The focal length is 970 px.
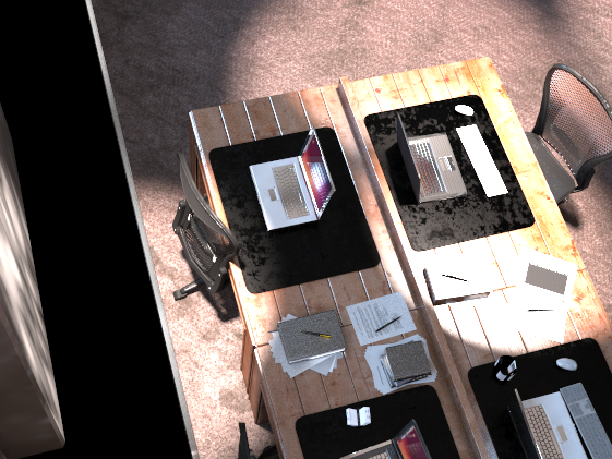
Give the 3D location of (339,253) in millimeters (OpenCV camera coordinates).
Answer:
(168, 119, 4805)

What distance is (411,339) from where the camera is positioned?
182 inches

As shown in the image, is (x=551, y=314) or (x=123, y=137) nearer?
(x=551, y=314)

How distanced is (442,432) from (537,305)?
0.83 meters

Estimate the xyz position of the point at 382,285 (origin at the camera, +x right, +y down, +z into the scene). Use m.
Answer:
(0.37, 0.27, 4.75)

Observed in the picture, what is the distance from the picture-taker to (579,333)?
4.73 m

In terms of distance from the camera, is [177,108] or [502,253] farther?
[177,108]

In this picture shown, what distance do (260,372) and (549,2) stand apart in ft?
12.0

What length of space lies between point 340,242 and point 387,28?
7.14 ft

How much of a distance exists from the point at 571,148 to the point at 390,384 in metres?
1.81

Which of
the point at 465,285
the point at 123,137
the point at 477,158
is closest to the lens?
the point at 465,285

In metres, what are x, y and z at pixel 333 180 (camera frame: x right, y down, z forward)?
(0.14, -0.25, 5.00)

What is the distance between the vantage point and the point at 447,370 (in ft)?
14.7

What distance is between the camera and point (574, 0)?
672 cm

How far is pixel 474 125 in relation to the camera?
522 cm

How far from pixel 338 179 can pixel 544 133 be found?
135cm

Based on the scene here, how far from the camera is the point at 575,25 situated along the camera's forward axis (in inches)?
260

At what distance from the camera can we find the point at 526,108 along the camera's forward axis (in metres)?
6.25

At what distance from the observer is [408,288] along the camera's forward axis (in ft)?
15.6

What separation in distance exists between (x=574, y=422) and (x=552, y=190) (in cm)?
145

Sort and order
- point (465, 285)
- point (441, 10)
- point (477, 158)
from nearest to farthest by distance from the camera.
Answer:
point (465, 285)
point (477, 158)
point (441, 10)

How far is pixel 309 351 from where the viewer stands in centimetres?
450

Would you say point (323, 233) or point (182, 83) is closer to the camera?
point (323, 233)
